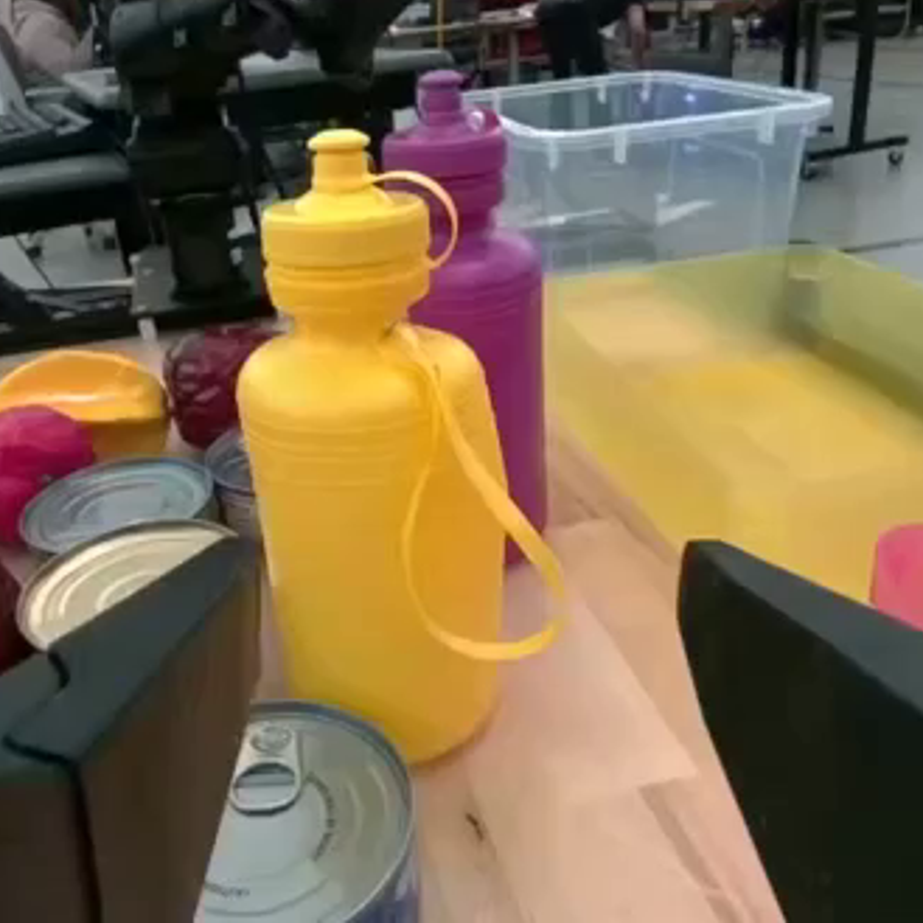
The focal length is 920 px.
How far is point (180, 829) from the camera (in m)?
0.080
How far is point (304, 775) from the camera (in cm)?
25.7
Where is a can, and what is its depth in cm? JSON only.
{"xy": [301, 812], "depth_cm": 24.4}
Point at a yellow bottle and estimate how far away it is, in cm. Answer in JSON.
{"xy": [371, 447], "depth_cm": 24.9}
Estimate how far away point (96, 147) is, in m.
1.169
